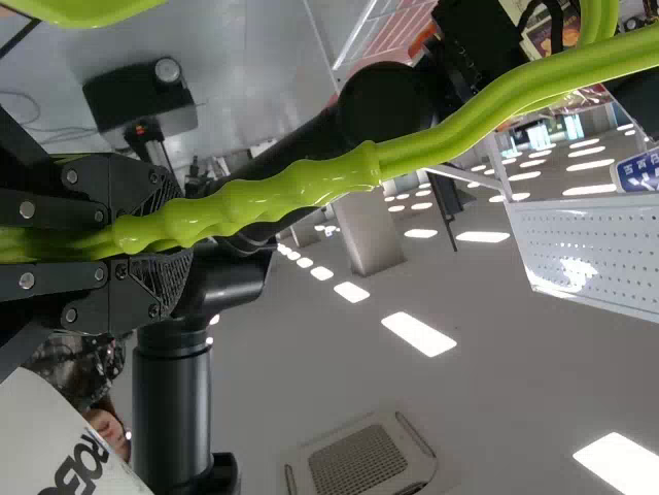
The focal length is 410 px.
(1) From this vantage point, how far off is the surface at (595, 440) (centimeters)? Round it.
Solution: 201 cm or so.
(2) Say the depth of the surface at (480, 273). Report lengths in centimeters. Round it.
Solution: Its depth is about 409 cm.
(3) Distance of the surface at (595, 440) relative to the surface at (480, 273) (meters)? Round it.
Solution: It's about 2.20 m.
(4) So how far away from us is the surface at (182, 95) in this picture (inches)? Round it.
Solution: Roughly 104 in.
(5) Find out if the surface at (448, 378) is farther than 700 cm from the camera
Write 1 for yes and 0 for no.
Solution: 0
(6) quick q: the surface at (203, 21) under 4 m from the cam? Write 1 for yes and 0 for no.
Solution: 1
